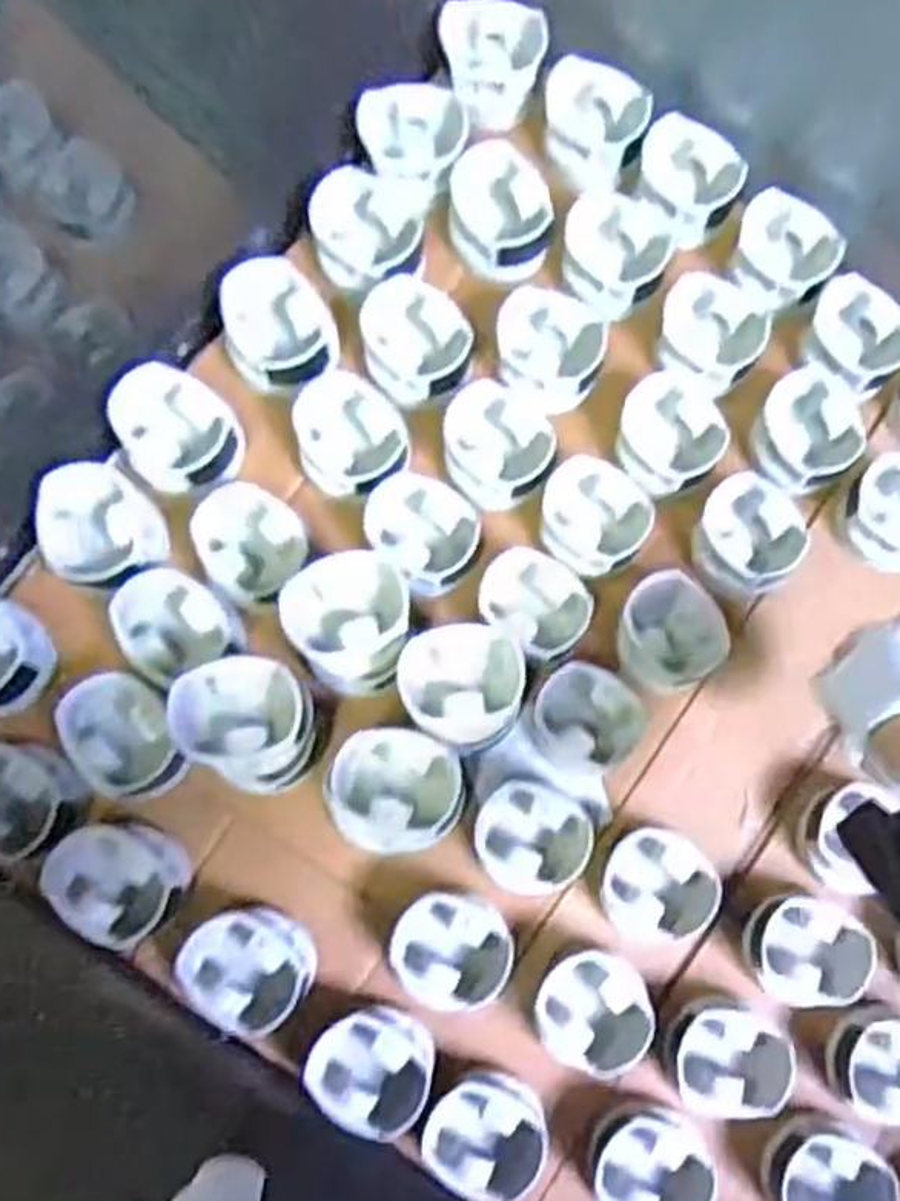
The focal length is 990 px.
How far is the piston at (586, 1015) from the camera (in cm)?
66.4
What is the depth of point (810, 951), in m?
0.655
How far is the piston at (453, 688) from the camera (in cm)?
64.2
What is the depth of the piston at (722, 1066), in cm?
66.4
